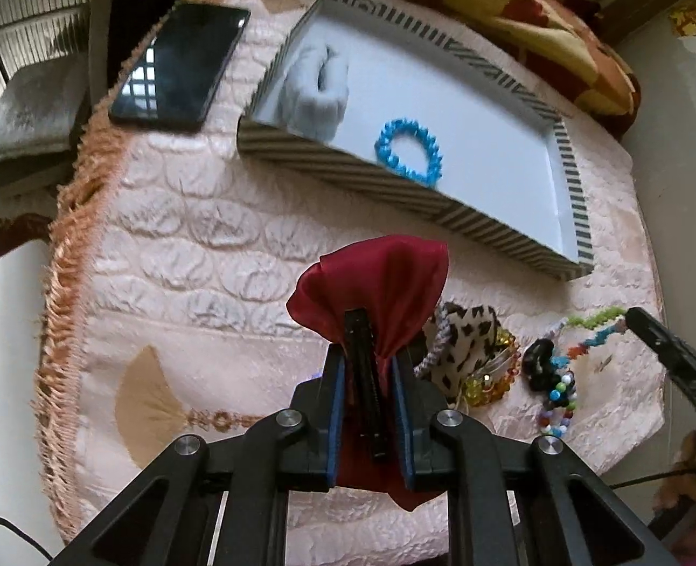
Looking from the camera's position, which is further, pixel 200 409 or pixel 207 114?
pixel 207 114

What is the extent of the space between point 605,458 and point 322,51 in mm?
495

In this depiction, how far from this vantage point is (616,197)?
16.47 inches

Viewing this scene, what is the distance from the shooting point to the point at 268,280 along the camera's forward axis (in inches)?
7.37

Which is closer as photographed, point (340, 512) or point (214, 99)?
point (340, 512)

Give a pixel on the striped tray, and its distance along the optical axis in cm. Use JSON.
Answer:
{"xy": [397, 189], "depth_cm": 20.5}

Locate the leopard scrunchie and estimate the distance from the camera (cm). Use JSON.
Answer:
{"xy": [465, 343], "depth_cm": 16.6}

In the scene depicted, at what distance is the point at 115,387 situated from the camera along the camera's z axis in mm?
138

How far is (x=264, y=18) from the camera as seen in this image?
9.18 inches

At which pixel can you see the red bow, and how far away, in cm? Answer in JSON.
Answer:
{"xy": [376, 286], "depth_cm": 11.5}

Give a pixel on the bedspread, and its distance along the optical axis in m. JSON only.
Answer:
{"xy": [182, 227], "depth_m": 0.172}

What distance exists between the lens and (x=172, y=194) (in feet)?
0.57

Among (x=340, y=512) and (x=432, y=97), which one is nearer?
(x=340, y=512)

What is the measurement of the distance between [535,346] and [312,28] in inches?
13.70

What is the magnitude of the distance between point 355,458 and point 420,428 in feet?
0.14

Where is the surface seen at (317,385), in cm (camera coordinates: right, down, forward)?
(-1.0, 3.1, 9.8)

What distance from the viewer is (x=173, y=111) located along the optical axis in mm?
179

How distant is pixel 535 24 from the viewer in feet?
1.00

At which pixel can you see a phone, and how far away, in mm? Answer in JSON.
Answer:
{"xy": [182, 68], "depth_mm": 187}

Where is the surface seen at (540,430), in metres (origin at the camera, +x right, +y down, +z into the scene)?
(0.166, 0.131, 0.235)

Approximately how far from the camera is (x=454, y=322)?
0.16 m

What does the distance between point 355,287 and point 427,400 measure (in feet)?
0.15
